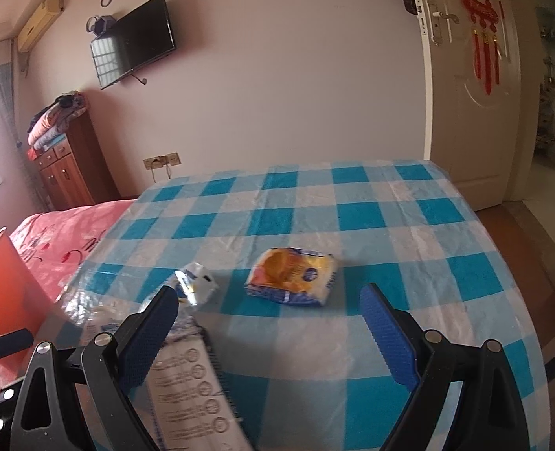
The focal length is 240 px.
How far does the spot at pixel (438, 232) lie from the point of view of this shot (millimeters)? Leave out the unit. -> 237
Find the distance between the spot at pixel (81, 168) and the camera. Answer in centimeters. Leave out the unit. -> 143.3
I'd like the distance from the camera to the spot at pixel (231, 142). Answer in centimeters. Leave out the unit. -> 144.9
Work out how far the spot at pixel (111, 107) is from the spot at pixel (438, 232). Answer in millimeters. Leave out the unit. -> 2054
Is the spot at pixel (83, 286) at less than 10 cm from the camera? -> no
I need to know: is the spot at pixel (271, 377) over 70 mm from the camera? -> yes
